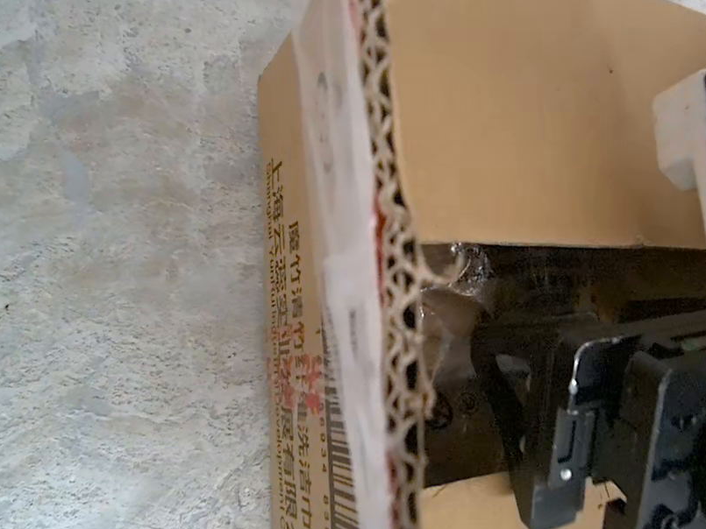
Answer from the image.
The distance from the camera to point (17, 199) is twenty-five centimetres.
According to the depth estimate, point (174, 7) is twenty-nine centimetres from the camera.
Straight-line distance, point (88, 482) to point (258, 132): sixteen centimetres.
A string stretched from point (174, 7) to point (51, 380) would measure seventeen centimetres.
